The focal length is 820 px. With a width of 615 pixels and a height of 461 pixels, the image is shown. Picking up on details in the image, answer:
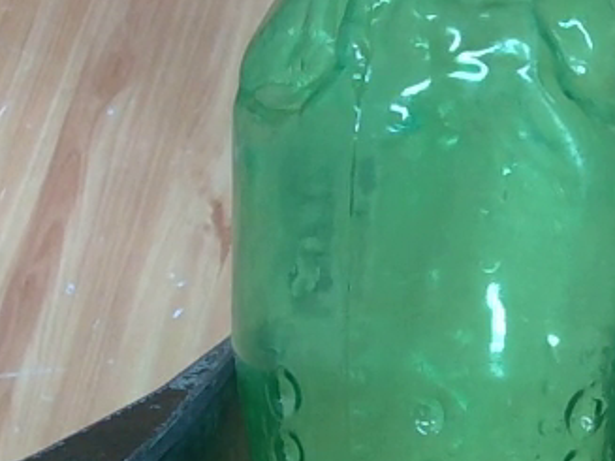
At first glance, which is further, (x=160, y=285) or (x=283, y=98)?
(x=160, y=285)

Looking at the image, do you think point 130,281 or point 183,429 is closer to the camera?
point 183,429

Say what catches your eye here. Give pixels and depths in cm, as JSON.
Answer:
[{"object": "green bottle", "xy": [452, 260], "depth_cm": 10.0}]

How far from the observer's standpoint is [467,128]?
0.328ft

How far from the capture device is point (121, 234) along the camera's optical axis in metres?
0.319

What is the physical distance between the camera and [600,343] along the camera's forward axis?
0.102 m

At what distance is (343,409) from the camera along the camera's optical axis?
0.106m

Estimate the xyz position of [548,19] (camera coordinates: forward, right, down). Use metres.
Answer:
(0.102, 0.031, -0.027)

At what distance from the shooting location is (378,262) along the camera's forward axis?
103 mm

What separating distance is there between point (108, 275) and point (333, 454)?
223 mm

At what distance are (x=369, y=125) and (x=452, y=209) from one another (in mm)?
15

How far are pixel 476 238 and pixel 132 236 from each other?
0.235 m

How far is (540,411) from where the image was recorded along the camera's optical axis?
0.327ft

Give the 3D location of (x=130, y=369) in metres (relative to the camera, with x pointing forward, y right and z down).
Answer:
(0.309, -0.062, 0.051)

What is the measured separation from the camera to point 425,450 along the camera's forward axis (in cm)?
10.1

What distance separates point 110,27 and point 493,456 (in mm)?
278

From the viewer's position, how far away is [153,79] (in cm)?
33.0
